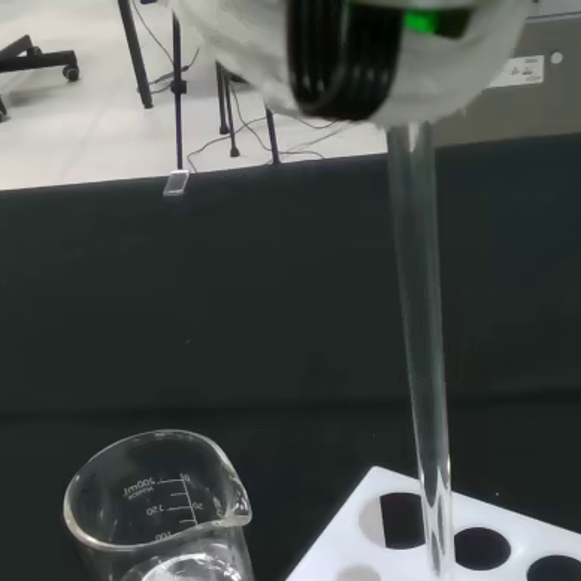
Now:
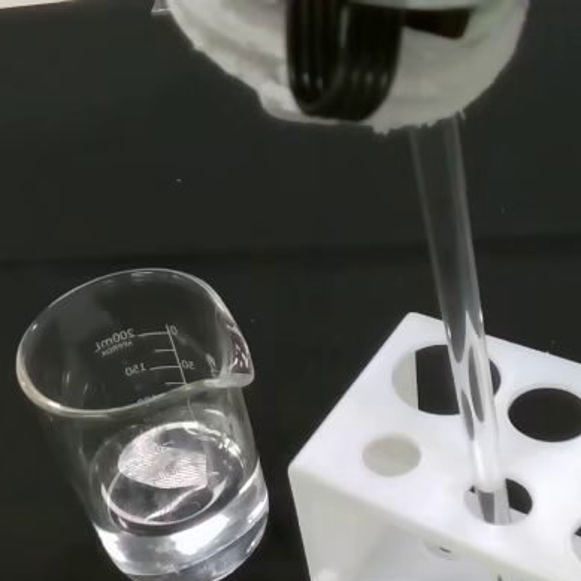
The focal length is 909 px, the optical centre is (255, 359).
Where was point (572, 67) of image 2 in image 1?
[521, 246]
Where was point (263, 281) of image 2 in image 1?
[260, 430]
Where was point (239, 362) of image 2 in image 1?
[240, 505]
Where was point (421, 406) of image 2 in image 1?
[384, 541]
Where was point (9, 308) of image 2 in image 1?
[43, 454]
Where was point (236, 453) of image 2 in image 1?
[237, 580]
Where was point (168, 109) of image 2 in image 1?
[178, 279]
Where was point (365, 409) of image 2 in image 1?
[338, 544]
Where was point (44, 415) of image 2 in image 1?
[83, 548]
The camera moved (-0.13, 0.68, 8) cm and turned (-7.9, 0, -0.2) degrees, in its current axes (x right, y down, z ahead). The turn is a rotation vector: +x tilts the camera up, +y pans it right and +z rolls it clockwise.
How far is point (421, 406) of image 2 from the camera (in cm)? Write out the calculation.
Match in image 1: (384, 541)
Lens distortion: small
Corrected for the turn = (384, 541) rotated by (7.9, 0, 0.2) degrees = (381, 414)
Disparity in x = 381 − 421 = -40 px
Pixels from centre = 381 − 255 = 126 px
Depth = (focal length × move right − pixels from centre × move ahead) ÷ disparity = (909 × (-0.13) − 126 × 8) ÷ (-40) = (-118.17 − 1008) ÷ (-40) = -1126.17 ÷ (-40) = 28.2 cm
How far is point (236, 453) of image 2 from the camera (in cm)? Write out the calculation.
Match in image 1: (237, 580)
Lens distortion: small
Corrected for the turn = (237, 580) rotated by (7.9, 0, 0.2) degrees = (237, 451)
Disparity in y = 451 − 453 = -2 px, too small to triangulate
Depth ≈ 30.9 cm
